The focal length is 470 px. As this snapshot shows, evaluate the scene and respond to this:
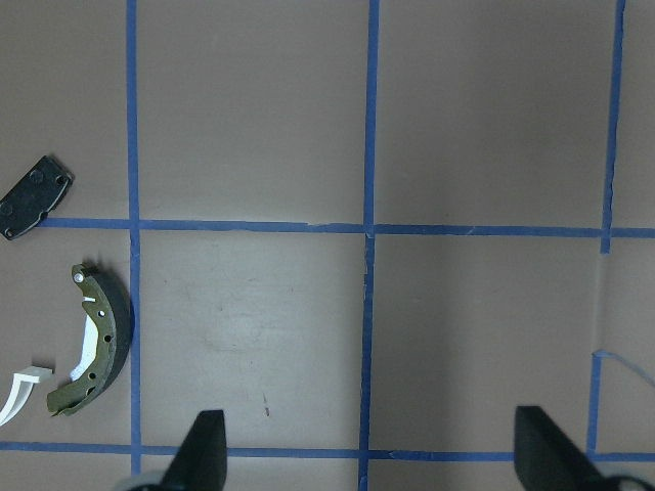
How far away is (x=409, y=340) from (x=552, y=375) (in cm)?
15.4

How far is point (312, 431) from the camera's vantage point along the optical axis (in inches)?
19.64

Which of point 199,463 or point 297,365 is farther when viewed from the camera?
point 297,365

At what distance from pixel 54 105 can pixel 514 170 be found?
0.466 metres

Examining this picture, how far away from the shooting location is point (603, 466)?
50.3 centimetres

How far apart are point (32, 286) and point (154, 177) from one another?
17.0cm

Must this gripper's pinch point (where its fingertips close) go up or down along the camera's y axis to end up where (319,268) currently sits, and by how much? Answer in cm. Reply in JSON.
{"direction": "up", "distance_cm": 3.6}

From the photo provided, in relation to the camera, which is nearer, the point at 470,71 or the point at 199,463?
the point at 199,463

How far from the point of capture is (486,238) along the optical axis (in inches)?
19.11

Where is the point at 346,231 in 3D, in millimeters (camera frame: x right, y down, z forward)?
(16, -16, 484)

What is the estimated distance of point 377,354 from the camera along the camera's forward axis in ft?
1.618

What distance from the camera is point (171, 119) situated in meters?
0.475

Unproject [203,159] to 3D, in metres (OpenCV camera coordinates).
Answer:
(-0.128, -0.089, 0.478)

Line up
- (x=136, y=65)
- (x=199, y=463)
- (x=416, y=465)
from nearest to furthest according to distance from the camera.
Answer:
(x=199, y=463)
(x=136, y=65)
(x=416, y=465)

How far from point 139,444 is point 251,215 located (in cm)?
26.9

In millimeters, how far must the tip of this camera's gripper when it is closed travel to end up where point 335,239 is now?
331

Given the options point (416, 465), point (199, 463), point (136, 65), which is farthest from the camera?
point (416, 465)

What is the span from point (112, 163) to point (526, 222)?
42.4 centimetres

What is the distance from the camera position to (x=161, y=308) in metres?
0.489

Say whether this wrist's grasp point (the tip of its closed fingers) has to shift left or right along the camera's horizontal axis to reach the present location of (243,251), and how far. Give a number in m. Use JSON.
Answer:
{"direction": "left", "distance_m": 0.101}

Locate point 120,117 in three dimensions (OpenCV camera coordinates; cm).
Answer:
(-21.0, -13.0, 47.4)

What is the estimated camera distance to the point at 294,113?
475 millimetres

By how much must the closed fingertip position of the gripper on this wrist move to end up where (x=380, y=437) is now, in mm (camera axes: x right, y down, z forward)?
(40, 143, 339)

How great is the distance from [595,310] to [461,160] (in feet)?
0.689

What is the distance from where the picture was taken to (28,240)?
48.3 centimetres

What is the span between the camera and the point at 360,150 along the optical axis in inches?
18.81
